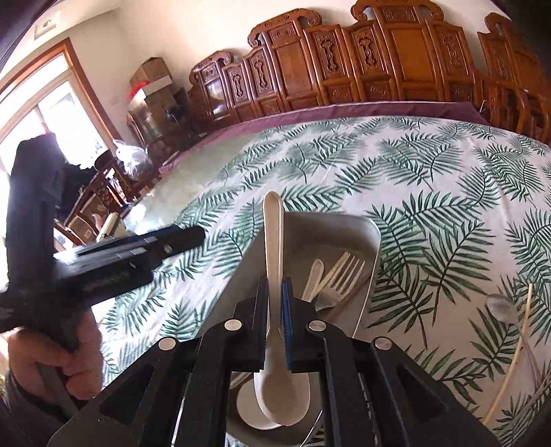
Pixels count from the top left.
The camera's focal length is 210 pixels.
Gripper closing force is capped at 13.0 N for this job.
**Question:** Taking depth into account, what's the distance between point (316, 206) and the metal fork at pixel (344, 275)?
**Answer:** Approx. 12.3 centimeters

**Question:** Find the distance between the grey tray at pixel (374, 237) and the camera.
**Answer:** Approx. 17.7 centimeters

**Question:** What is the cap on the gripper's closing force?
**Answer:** The closing force is capped at 13.0 N.

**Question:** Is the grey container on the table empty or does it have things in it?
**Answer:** It has utensils in it.

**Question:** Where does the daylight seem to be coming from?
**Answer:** It comes from the window on the left side of the picture.

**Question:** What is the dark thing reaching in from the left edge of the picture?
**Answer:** It is a black mechanical device with a hand near it, and it looks blurry.

